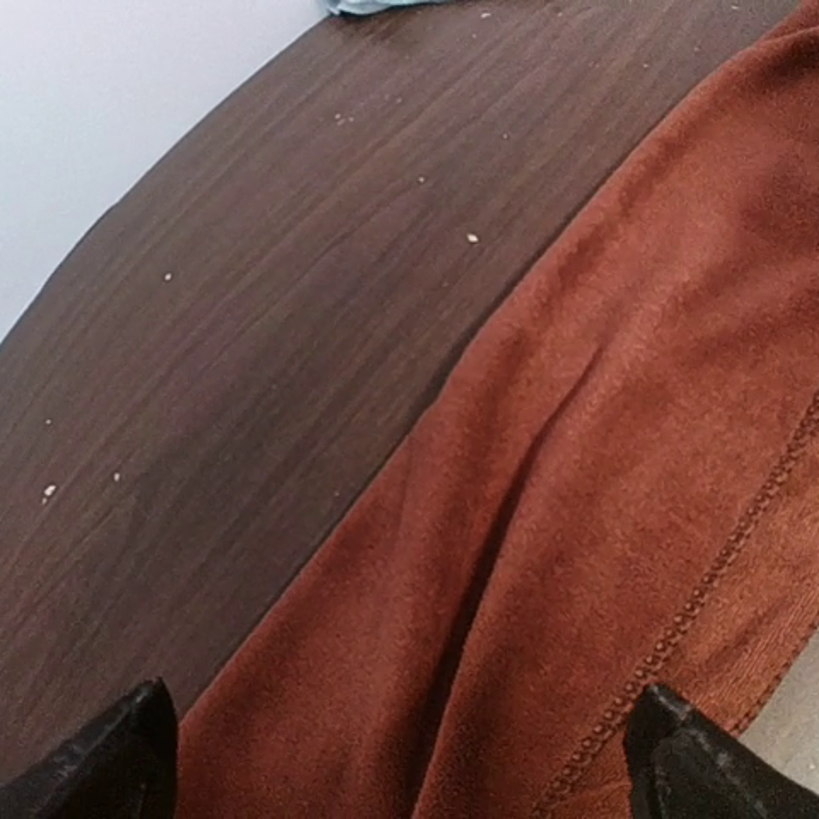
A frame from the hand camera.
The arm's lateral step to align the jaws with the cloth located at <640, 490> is 74 mm right.
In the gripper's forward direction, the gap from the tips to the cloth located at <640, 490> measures 82 mm.
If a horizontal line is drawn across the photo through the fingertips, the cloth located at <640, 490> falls above it.
